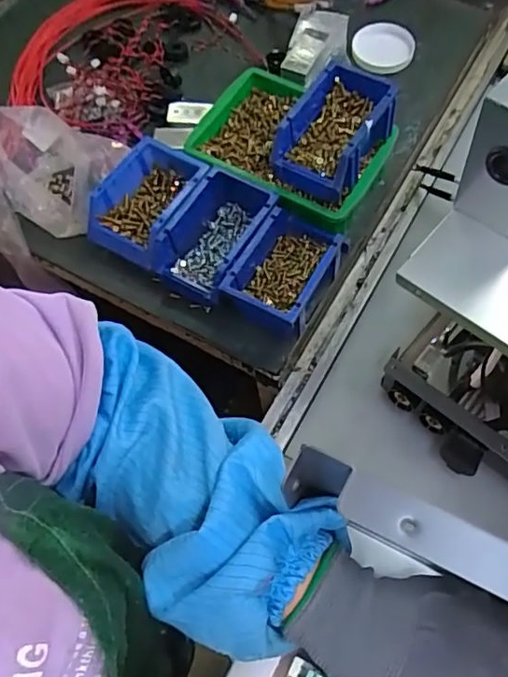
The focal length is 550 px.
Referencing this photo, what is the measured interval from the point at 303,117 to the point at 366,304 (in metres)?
0.26

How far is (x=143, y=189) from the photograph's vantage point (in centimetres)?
78.4

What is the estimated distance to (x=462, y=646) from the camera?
246mm

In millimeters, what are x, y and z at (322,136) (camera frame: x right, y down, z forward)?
(93, -263, 726)

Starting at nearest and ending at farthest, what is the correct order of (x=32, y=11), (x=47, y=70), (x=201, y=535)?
(x=201, y=535), (x=47, y=70), (x=32, y=11)

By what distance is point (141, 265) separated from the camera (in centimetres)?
74.6

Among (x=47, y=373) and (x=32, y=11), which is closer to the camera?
(x=47, y=373)

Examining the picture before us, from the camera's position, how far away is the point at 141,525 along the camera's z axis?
30.5 cm

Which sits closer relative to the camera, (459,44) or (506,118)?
(506,118)

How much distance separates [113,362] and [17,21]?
978mm

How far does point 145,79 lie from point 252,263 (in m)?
0.37

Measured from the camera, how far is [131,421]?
11.95 inches

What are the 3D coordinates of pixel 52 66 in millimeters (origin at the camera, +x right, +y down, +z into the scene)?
(-303, -414, 905)

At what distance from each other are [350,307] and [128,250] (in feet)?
1.00

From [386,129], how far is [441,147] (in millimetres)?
186

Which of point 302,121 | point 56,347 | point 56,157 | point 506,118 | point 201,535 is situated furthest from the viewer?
point 56,157

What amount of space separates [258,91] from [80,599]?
0.76 m

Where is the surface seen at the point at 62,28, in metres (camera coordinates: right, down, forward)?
(-0.317, -0.520, 0.997)

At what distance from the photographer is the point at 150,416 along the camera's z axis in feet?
1.01

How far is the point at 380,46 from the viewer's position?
0.91 m

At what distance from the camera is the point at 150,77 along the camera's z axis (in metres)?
0.88

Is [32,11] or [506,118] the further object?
[32,11]

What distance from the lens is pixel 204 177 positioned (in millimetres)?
734
